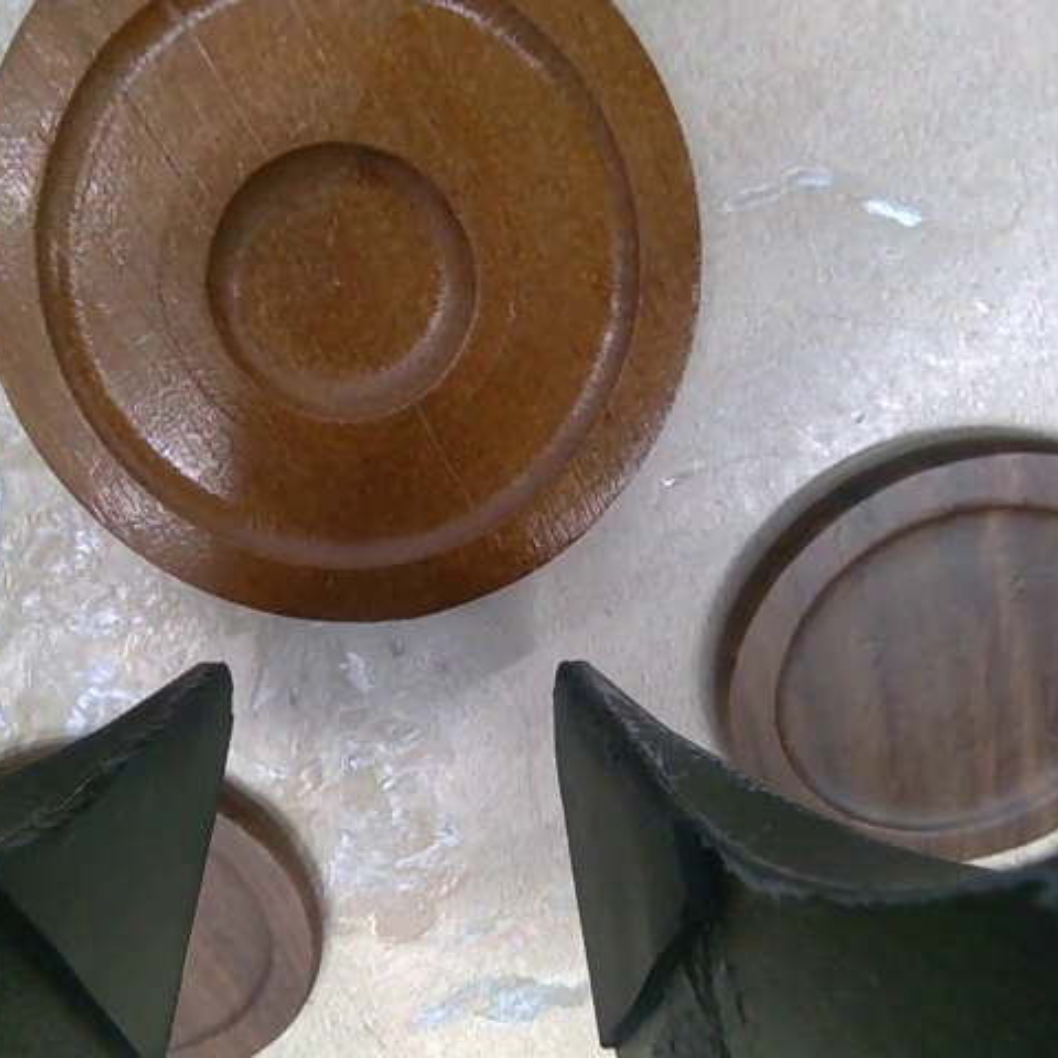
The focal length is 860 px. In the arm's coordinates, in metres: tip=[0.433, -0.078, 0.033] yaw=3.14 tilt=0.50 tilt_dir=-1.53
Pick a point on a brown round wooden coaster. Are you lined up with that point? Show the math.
Brown round wooden coaster: at (336, 270)
Where the gripper would land: (396, 643)
Offset right in the picture ≈ -0.008 m
Offset up in the picture ≈ 0.067 m
Picture right, in the arm's axes = (cos(yaw), sin(yaw)) = (cos(3.14), sin(3.14)) = (-1.000, 0.002)
Picture up, in the arm's axes = (-sin(yaw), cos(yaw)) = (-0.002, -1.000)
Move = offset right × picture right + offset up × picture up = -0.008 × (-1.000, 0.002) + 0.067 × (-0.002, -1.000) = (0.008, -0.067) m
Target = tip + move = (0.433, -0.078) + (0.008, -0.067) = (0.441, -0.145) m
Distance to move = √(0.008² + (-0.067)²) = 0.067 m
Lined up (within 0.02 m)? 0.067 ≥ 0.02, so no
